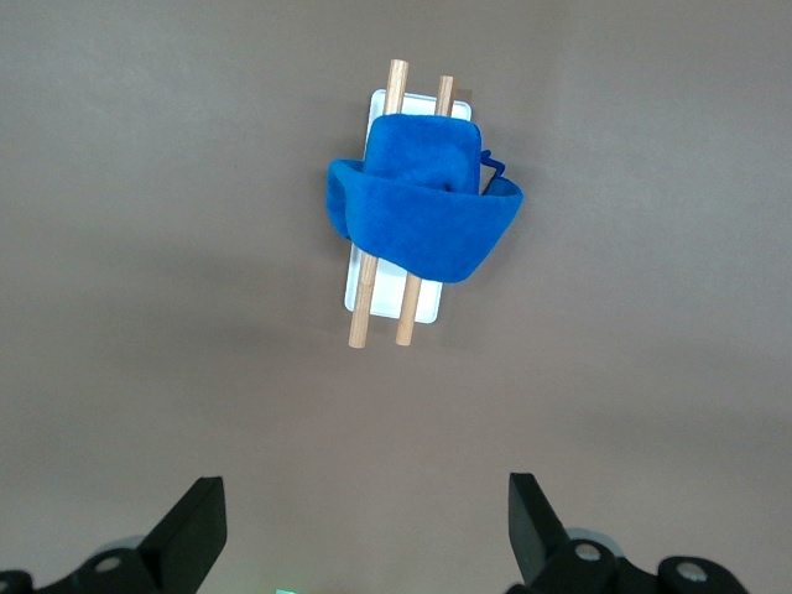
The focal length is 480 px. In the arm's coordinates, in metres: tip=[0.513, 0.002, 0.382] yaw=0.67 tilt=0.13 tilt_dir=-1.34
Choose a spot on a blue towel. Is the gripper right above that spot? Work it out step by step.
Blue towel: at (408, 204)
Where the gripper would land: (405, 305)
Offset right in the picture ≈ 0.006 m
Offset up in the picture ≈ 0.092 m
Picture right, in the arm's axes = (cos(yaw), sin(yaw)) = (cos(0.67), sin(0.67)) = (0.784, 0.621)
Picture up, in the arm's axes = (-sin(yaw), cos(yaw)) = (-0.621, 0.784)
Move = offset right × picture right + offset up × picture up = 0.006 × (0.784, 0.621) + 0.092 × (-0.621, 0.784) = (-0.052, 0.076) m
New position = tip + move = (0.513, 0.002) + (-0.052, 0.076) = (0.461, 0.078) m
Distance to move = √((-0.052)² + 0.076²) = 0.092 m
Lined up (within 0.02 m)? 0.092 ≥ 0.02, so no
